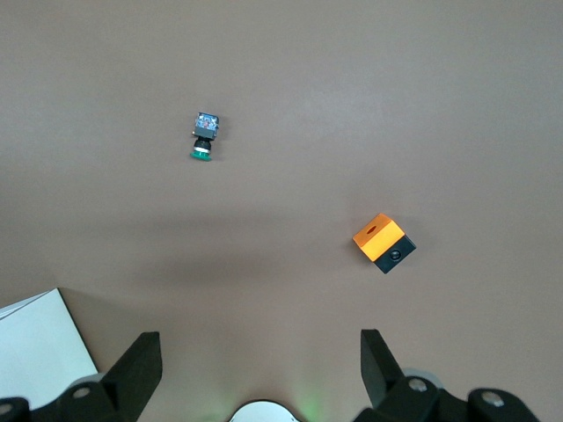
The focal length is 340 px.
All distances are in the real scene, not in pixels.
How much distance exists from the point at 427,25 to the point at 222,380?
2.555 feet

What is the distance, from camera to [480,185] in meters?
0.62

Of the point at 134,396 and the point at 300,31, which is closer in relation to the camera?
the point at 134,396

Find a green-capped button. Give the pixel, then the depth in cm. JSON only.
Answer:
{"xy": [203, 139], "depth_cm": 59.9}

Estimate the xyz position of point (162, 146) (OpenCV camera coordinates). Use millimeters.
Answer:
(-222, -121, 622)

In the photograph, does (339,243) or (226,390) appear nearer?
(339,243)

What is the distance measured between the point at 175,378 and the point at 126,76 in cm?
59.9

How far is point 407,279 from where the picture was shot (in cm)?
65.8

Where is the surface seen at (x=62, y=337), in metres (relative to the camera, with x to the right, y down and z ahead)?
(-0.416, 0.235, 0.633)

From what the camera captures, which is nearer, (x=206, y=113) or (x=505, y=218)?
(x=206, y=113)

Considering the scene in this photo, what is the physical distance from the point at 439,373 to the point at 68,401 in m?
0.76

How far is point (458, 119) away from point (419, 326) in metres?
0.40

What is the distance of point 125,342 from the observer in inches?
27.20

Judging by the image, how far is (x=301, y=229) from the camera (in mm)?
645

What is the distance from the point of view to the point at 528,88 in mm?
592

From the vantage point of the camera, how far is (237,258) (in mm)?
657

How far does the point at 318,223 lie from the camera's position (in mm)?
642

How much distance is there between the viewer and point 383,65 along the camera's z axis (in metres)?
0.59
